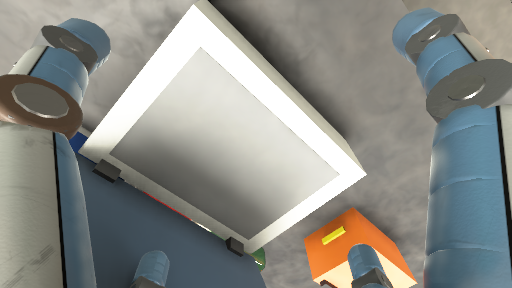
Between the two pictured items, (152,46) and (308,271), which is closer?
(152,46)

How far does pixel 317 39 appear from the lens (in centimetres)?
32.3

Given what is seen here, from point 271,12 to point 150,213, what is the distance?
0.850 ft

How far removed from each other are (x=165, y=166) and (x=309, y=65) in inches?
8.24

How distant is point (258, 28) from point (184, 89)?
0.388ft

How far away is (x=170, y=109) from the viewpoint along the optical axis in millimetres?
273

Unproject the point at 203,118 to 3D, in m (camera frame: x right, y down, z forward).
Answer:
(-0.053, -0.026, 0.280)

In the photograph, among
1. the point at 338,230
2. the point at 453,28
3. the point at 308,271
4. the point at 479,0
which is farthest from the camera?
the point at 479,0

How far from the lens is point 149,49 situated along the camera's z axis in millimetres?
321

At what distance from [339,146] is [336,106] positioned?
7.8 cm

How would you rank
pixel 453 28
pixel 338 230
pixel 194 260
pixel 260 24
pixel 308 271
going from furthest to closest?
pixel 308 271 > pixel 338 230 > pixel 260 24 > pixel 194 260 > pixel 453 28

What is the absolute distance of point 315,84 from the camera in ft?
1.154

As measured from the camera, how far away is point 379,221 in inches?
19.35

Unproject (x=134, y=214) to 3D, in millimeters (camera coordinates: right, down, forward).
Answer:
(-123, 71, 279)

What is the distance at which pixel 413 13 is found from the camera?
0.124m

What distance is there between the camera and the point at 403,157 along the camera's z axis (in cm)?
41.9

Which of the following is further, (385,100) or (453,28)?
(385,100)

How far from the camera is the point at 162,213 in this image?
0.321m

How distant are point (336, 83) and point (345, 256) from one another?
26.3cm

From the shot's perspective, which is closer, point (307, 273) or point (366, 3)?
point (366, 3)

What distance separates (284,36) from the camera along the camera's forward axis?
0.319m

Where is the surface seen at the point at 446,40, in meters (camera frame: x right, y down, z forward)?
(0.066, -0.036, 0.095)

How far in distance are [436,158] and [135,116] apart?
26.9 centimetres
